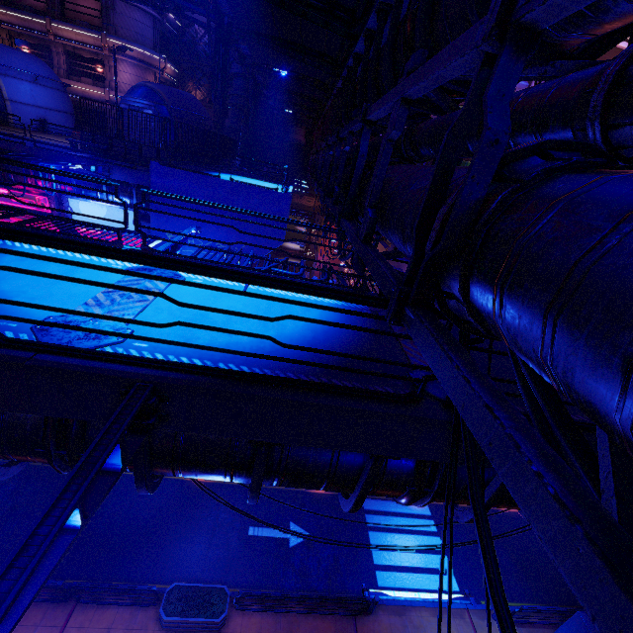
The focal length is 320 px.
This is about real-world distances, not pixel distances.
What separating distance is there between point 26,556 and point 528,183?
13.1 ft

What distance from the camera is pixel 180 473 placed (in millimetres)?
4441

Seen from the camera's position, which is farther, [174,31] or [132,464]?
[174,31]

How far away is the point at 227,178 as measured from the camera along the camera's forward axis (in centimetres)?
1752

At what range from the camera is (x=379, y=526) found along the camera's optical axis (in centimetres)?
1588

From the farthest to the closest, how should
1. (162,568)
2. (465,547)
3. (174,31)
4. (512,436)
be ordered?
(174,31)
(465,547)
(162,568)
(512,436)

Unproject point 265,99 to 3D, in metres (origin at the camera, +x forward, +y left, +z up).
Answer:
(39.78, 6.40, 27.29)

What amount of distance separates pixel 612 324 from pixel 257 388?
303 centimetres

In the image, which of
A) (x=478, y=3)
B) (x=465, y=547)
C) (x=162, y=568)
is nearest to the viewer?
(x=478, y=3)

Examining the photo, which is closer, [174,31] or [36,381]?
[36,381]

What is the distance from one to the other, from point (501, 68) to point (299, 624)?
16.3 m

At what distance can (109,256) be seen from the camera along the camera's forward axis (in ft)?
9.55

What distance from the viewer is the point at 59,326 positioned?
128 inches

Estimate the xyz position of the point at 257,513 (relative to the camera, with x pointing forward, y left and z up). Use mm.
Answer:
(15172, 2821, -9459)

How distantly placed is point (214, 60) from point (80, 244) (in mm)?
10737

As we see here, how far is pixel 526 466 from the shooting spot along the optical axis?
135 cm

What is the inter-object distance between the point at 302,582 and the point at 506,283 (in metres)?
15.8

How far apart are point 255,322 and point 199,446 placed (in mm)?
1986

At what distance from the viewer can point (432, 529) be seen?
53.6 feet

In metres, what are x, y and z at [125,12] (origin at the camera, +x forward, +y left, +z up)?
(31.36, 18.96, 30.13)

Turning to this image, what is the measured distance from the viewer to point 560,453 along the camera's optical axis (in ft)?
8.43

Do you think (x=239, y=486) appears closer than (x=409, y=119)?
No

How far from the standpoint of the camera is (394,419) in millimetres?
3693
